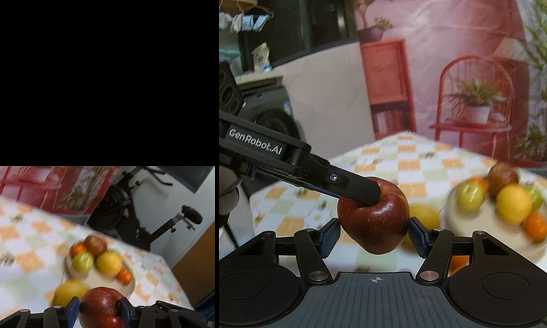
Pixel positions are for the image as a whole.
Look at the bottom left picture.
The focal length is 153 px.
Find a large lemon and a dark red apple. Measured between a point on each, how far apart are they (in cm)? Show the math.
Large lemon: pixel (69, 292), depth ≈ 24.6 cm
Dark red apple: pixel (102, 311), depth ≈ 13.9 cm
Difference in the image plane ≈ 5.1 cm
Depth difference = 24.6 - 13.9 = 10.7 cm
Straight-line distance = √(difference in the image plane² + depth difference²) = √(5.1² + 10.7²) = 11.9 cm
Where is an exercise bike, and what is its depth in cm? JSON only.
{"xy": [131, 225], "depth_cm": 134.4}
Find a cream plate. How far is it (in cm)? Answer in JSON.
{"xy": [128, 288], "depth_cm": 39.6}
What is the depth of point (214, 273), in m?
0.770
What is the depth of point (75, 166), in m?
0.864
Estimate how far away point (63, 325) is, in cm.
9.9
